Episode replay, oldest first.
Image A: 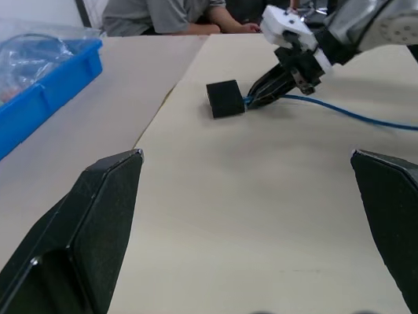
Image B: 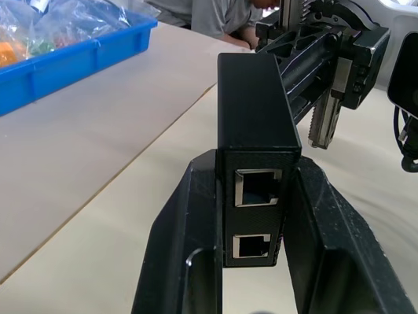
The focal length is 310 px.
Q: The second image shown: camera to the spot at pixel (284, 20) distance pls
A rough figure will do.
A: 154 millimeters.
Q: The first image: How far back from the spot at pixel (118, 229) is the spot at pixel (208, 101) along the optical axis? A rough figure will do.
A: 376 millimeters.
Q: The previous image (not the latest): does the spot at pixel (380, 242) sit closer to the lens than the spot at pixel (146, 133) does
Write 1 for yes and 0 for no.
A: 1
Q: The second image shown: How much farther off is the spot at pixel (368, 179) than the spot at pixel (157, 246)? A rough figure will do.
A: 316 millimeters.
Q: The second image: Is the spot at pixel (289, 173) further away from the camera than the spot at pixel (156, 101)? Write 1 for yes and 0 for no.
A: 0
